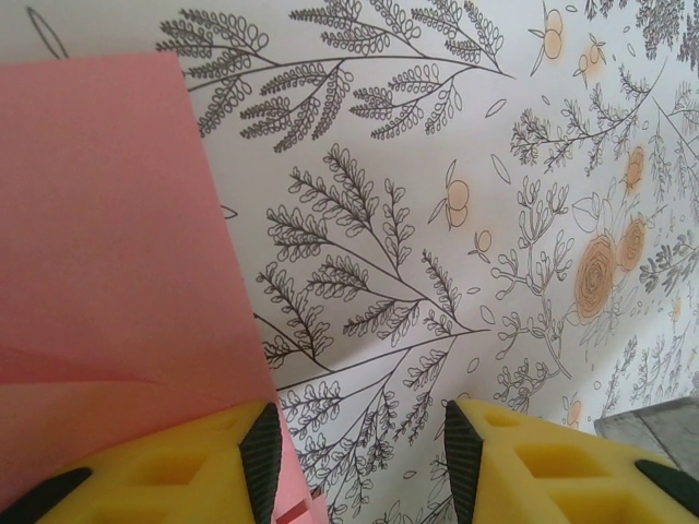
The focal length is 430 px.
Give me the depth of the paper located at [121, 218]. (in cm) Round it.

7 cm.

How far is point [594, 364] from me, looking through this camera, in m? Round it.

0.21 m.

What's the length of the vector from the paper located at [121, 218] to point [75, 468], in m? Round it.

0.04 m.

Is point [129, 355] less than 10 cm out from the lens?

Yes.

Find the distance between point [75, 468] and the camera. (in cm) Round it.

6 cm.

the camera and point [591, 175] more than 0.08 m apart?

Yes.

